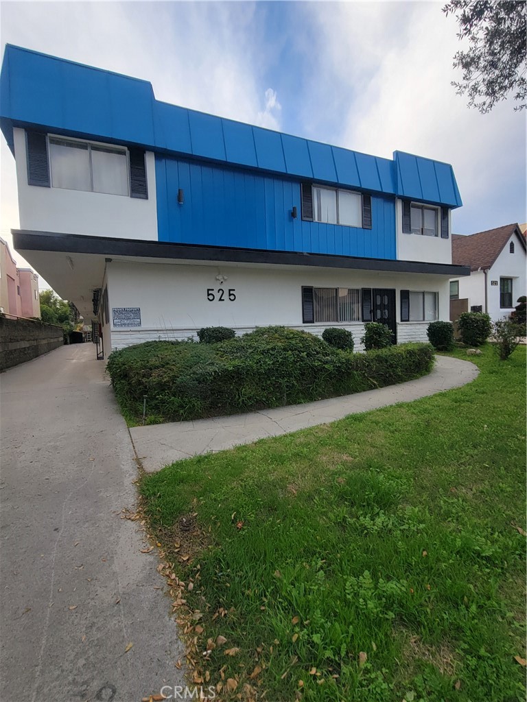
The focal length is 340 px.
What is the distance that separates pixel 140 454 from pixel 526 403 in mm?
6124

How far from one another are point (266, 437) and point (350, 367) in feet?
10.3

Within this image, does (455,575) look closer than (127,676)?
No

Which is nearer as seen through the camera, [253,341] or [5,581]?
[5,581]

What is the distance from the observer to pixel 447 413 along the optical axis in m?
5.41

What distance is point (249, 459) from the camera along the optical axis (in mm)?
3951

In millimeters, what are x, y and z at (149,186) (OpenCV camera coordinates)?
(-3160, -4573, 9445)

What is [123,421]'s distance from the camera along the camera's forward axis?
5.75 metres

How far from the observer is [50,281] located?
42.1 ft

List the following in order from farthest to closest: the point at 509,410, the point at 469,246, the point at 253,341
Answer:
the point at 469,246 → the point at 253,341 → the point at 509,410

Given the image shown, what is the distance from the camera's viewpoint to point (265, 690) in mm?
1516

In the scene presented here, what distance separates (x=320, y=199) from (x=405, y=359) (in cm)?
689

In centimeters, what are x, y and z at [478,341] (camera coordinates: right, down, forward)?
(853, -39, 1345)

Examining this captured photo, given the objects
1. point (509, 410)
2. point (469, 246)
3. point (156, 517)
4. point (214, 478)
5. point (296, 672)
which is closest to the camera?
point (296, 672)

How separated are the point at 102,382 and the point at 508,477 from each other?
9.32m

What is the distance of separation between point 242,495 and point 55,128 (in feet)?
31.6

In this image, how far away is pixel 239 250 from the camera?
10414 mm

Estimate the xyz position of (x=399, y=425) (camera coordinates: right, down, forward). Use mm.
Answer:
(1973, 1079, 4918)

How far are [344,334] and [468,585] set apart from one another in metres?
9.46

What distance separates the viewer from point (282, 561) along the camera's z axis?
7.36 feet

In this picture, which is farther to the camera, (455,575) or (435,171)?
(435,171)

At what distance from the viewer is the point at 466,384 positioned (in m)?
7.44

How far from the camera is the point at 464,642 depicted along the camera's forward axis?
1690 mm
